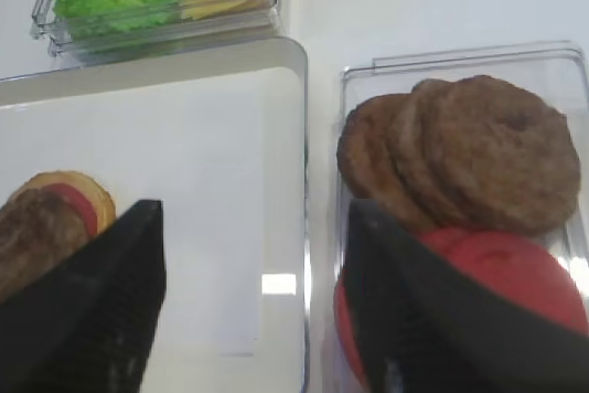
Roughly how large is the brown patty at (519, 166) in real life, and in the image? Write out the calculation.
Real size ~ 8.9 cm
Endpoints: (441, 94), (570, 214)
Size in the image = sqrt((570 - 441)**2 + (214 - 94)**2) = 176 px
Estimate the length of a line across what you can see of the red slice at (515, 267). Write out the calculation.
Real size ~ 6.6 cm
Endpoints: (462, 239), (582, 304)
Size in the image = sqrt((582 - 462)**2 + (304 - 239)**2) = 136 px
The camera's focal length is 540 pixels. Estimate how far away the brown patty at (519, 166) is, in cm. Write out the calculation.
Distance from the camera = focal length * real size / size in the image = 540 * 8.9 / 176 = 27.3 cm
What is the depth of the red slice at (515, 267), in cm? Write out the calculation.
Distance from the camera = focal length * real size / size in the image = 540 * 6.6 / 136 = 26.2 cm
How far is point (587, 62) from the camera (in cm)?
34.5
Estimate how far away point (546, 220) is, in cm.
27.4
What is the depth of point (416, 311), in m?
0.075
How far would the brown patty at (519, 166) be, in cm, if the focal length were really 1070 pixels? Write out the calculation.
Distance from the camera = focal length * real size / size in the image = 1070 * 8.9 / 176 = 54.1 cm
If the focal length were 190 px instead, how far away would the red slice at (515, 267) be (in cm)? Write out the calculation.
Distance from the camera = focal length * real size / size in the image = 190 * 6.6 / 136 = 9.2 cm
